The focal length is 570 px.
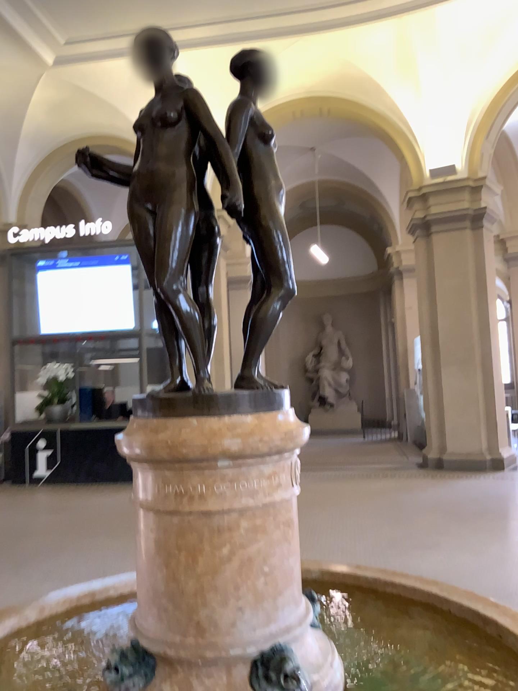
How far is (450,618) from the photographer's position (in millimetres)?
1986

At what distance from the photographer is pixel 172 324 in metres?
1.48

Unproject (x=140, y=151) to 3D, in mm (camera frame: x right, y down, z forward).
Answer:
(-311, -500, 1494)

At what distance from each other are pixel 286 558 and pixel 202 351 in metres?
0.58

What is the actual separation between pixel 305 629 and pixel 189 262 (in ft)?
3.56

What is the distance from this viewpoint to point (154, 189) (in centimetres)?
148

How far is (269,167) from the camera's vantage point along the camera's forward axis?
5.25 ft

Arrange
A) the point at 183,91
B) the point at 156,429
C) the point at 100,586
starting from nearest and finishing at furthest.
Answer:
the point at 156,429 → the point at 183,91 → the point at 100,586

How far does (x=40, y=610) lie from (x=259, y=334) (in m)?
1.38

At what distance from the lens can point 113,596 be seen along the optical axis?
2.22 metres

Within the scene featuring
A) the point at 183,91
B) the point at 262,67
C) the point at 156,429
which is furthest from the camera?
the point at 262,67

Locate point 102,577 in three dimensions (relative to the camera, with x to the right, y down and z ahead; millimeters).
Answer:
(-646, 959, 2354)

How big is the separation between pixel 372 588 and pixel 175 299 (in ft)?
4.77

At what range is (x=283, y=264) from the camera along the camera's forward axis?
1537mm

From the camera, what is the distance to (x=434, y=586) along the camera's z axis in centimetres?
208

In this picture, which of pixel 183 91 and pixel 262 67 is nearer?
pixel 183 91

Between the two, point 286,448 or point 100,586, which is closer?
point 286,448

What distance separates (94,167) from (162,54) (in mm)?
366

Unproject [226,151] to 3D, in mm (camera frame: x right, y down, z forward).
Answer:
(-86, -496, 1483)

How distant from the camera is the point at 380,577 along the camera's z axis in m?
2.21

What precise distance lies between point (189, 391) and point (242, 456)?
22cm

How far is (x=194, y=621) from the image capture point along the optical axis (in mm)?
1373

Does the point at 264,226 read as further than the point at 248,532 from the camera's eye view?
Yes
